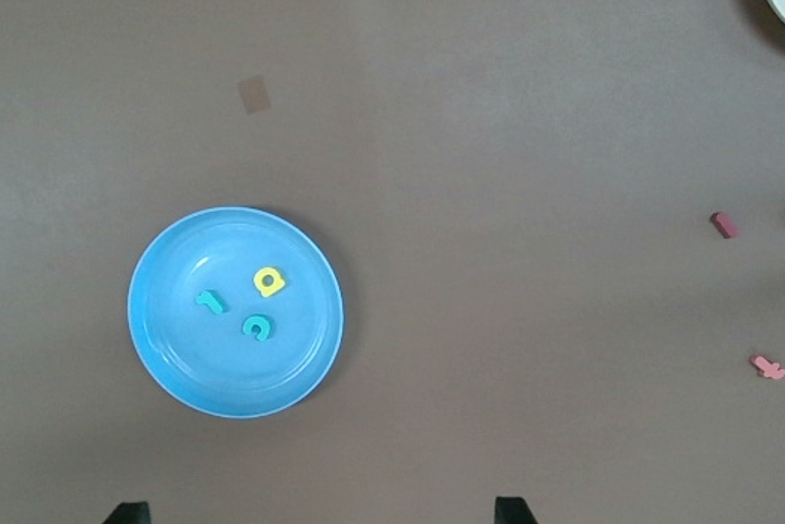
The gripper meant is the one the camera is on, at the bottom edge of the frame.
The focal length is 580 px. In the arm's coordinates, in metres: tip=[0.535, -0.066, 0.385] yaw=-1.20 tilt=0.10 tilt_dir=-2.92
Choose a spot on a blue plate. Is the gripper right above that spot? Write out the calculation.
Blue plate: at (236, 311)
Where the gripper would land: (358, 281)
Offset right in the picture ≈ -0.115 m
Offset up in the picture ≈ -0.026 m
Picture right, in the arm's axes = (cos(yaw), sin(yaw)) = (cos(-1.20), sin(-1.20)) = (0.362, -0.932)
Picture up, in the arm's axes = (-sin(yaw), cos(yaw)) = (0.932, 0.362)
Move = offset right × picture right + offset up × picture up = -0.115 × (0.362, -0.932) + (-0.026) × (0.932, 0.362) = (-0.066, 0.098) m
Goal = tip + move = (0.535, -0.066) + (-0.066, 0.098) = (0.469, 0.032) m
Distance to move = √((-0.066)² + 0.098²) = 0.118 m
Lined up (within 0.02 m)? 0.118 ≥ 0.02, so no
